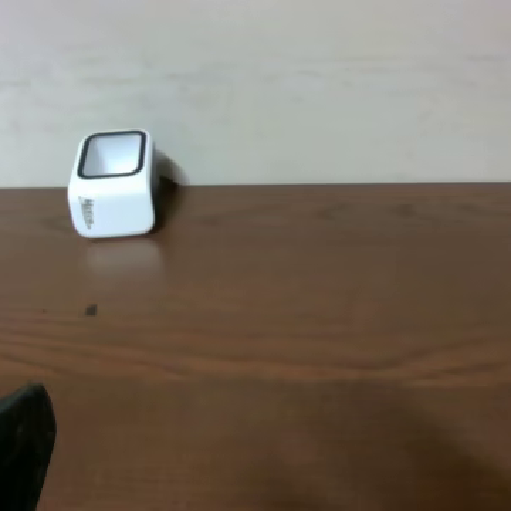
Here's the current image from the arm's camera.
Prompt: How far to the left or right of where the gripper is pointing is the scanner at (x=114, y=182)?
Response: 17.2 centimeters left.

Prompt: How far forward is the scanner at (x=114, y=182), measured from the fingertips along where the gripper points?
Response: 39.4 centimeters.

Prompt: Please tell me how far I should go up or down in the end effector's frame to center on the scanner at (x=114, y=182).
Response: 6.0 centimeters down.

